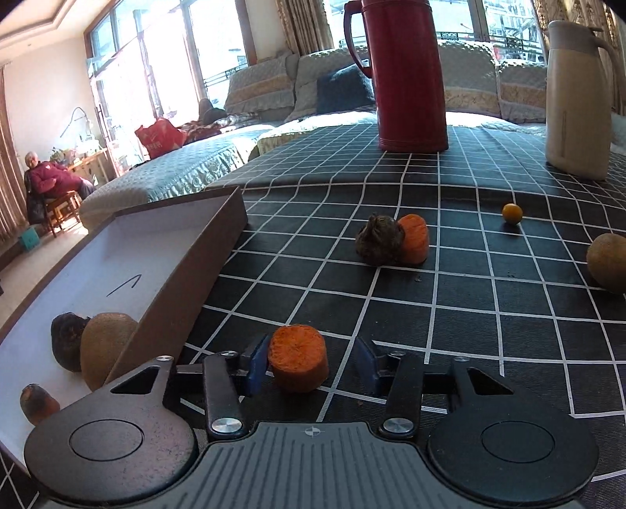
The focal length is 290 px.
Seen from the camera, the black grid tablecloth at x=508, y=333 lies at a depth of fifteen centimetres.
The dark wrinkled fruit at x=68, y=340 is at a depth of sixteen centimetres.
Of the brown kiwi at x=104, y=350 and the tiny round orange fruit at x=513, y=213, the more distant from the viewpoint is the tiny round orange fruit.
The orange chunk at x=299, y=358 sits twelve centimetres from the camera.
Between the shallow box at x=211, y=239 and the orange chunk at x=299, y=358, the distance is fifteen centimetres.
The image puts the shallow box at x=211, y=239 at a depth of twenty-four centimetres.
The camera's distance to the shrivelled dark fruit at x=379, y=239 comes out to twenty-one centimetres.
